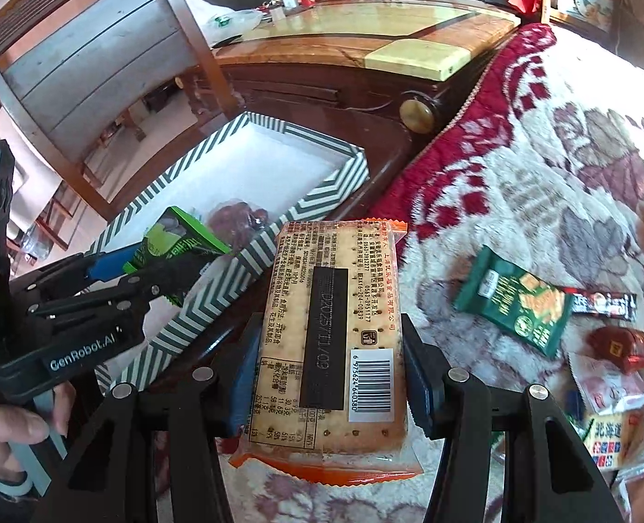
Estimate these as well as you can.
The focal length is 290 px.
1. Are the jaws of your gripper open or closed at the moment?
They are open, spread to either side of a cracker pack.
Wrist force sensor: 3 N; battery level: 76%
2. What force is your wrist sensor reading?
3 N
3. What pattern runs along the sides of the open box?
The sides have slanted green and white stripes.
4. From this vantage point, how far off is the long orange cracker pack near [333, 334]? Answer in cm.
Roughly 10.5 centimetres
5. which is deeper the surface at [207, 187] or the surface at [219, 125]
The surface at [219, 125]
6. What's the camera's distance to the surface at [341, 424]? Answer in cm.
Roughly 8.5 centimetres
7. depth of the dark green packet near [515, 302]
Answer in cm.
Roughly 16.8 centimetres
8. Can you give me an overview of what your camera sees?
A cracker pack in clear and orange wrapping sits between the black gripper jaws. To the left is an open box holding a couple of snack packets, with a wooden chair behind it, and to the right several small wrapped snacks lie on a floral fabric. A wooden piece of furniture with a round knob is at the top, and a hand is visible at the lower left.
